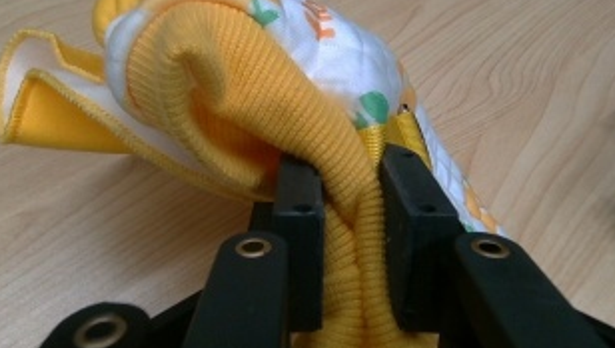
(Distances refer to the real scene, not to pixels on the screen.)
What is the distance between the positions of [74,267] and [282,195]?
0.14 m

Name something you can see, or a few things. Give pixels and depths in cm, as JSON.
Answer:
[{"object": "table", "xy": [528, 35], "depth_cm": 29.4}, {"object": "cloth", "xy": [260, 73], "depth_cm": 9.0}]

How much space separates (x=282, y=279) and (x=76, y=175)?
17.2 centimetres

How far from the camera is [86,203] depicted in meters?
0.19

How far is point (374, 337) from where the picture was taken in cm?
8.8

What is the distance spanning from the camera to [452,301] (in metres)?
0.08

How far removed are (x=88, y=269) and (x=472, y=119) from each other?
210 mm

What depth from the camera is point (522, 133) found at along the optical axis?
0.817 feet

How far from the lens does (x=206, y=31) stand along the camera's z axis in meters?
0.09

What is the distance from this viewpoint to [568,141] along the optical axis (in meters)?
0.25

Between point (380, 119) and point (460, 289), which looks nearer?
point (460, 289)

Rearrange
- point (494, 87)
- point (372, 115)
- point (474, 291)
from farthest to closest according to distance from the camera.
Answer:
point (494, 87) → point (372, 115) → point (474, 291)

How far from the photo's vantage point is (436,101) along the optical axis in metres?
0.25

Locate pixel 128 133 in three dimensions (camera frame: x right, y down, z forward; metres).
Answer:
(-0.043, -0.010, 0.104)

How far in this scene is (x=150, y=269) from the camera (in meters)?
0.18

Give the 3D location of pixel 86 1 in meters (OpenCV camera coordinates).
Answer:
(-0.133, -0.104, 0.255)

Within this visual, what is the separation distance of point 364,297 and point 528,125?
0.21 m

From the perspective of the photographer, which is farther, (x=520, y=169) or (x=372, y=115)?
(x=520, y=169)
